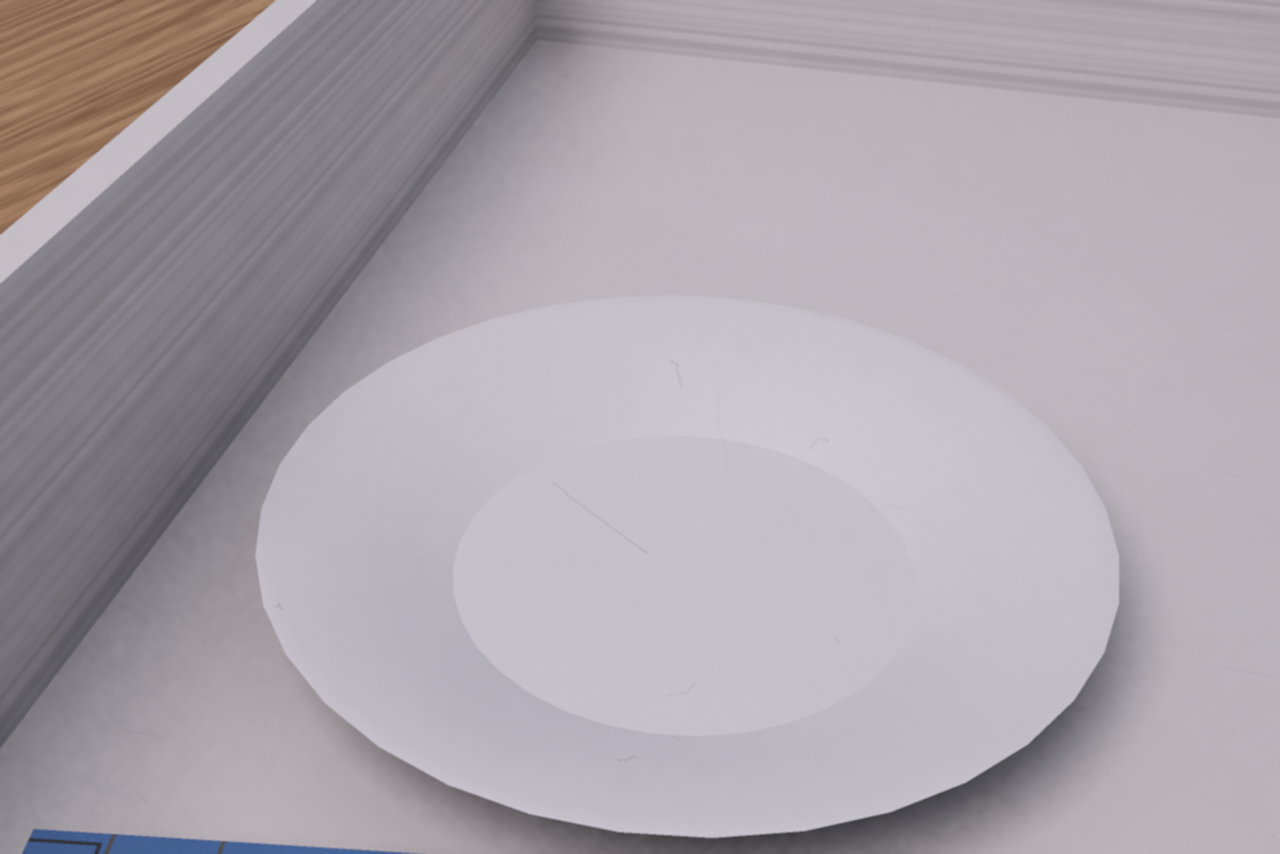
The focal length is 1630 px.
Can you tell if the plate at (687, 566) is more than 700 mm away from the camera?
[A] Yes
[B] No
[B] No
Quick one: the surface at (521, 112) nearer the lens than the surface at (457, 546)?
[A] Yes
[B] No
[B] No
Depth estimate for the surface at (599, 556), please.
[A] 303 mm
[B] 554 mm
[A] 303 mm
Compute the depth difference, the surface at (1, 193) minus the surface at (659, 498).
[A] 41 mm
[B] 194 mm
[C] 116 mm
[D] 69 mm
[C] 116 mm
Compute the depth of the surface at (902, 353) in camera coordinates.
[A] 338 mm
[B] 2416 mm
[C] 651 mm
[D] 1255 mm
[A] 338 mm
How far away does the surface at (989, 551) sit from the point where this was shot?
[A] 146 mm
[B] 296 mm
[B] 296 mm
